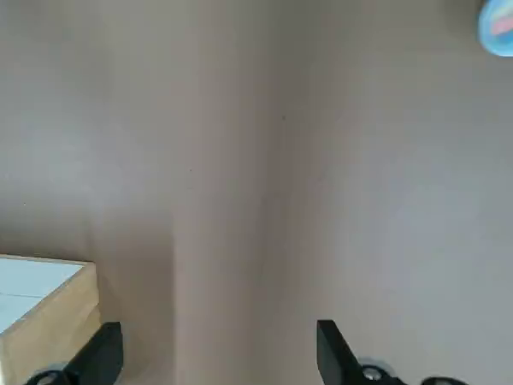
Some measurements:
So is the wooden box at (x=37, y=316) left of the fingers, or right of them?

The side of the gripper that the wooden box at (x=37, y=316) is on is the left.

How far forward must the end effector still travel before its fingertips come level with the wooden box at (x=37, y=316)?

To be level with the wooden box at (x=37, y=316), the gripper must still advance 9.5 in.

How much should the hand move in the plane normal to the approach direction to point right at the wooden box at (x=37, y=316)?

In the gripper's own frame, pointing the fingers straight at the wooden box at (x=37, y=316) calls for a shift of 9.7 in to the left and 4.3 in down.

